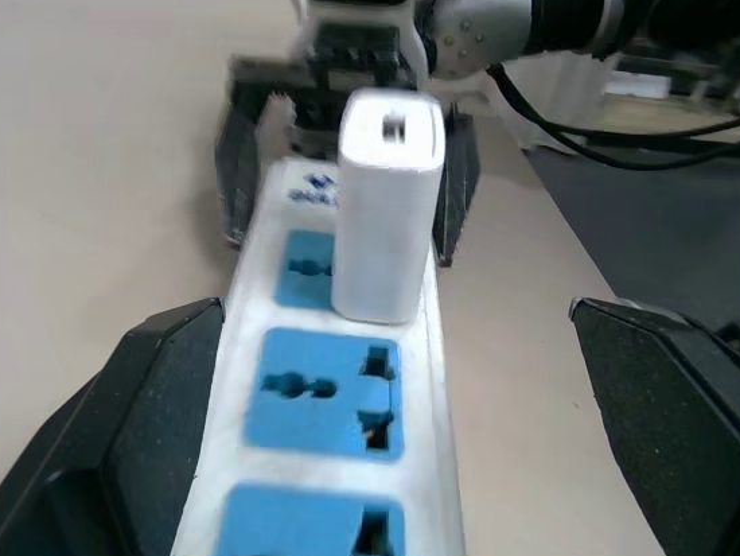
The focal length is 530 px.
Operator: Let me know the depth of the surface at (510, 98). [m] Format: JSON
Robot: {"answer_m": 0.339}
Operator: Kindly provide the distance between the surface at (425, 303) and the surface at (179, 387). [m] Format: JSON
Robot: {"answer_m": 0.082}
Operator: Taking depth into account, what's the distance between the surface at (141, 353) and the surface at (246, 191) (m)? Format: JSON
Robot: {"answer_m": 0.130}
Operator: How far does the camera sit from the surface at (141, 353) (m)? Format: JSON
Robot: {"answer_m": 0.072}
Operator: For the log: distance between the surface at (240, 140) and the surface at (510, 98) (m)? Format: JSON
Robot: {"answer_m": 0.202}
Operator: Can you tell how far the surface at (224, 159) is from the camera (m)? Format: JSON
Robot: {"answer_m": 0.199}
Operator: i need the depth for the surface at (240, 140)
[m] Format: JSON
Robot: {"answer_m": 0.206}
